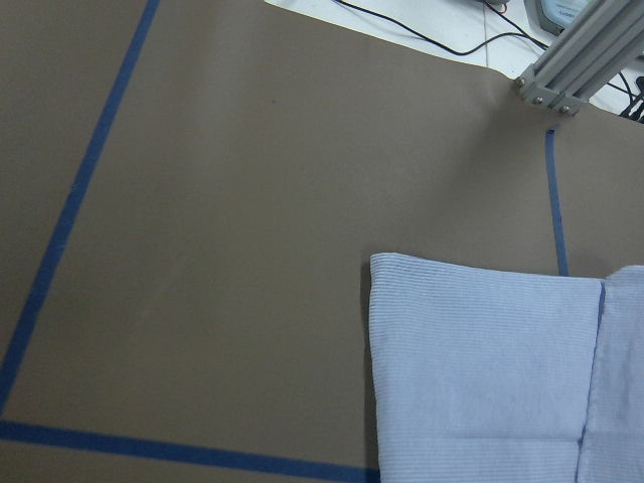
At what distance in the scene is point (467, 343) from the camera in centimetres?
37.8

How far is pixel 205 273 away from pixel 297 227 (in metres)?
0.084

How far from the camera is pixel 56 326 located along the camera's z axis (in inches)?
12.38

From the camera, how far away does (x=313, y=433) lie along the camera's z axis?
32.8 centimetres

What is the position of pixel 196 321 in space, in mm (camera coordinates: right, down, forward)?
(-91, 56, 339)

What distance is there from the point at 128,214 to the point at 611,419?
0.422 metres

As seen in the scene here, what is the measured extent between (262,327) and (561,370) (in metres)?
0.252

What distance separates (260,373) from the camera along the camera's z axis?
0.334 meters

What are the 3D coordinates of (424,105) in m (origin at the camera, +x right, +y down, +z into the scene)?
(0.105, -0.143, 0.483)

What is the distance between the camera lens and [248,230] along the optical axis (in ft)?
1.238

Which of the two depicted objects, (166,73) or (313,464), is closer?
(313,464)

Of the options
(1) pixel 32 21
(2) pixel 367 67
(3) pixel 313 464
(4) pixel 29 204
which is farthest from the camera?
(2) pixel 367 67

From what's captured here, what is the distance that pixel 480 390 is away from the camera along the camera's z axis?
366mm

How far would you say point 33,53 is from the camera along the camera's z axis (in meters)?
0.395

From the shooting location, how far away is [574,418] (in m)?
0.376

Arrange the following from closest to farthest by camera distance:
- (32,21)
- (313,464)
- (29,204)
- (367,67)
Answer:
(313,464) → (29,204) → (32,21) → (367,67)

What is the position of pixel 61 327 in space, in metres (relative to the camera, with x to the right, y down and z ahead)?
(-0.176, 0.056, 0.315)

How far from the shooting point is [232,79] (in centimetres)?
43.6

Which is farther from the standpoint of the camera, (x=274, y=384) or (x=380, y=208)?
(x=380, y=208)

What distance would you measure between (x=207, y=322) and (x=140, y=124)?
0.590ft

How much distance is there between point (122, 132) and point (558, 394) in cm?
41.7

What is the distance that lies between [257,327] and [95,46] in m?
0.290
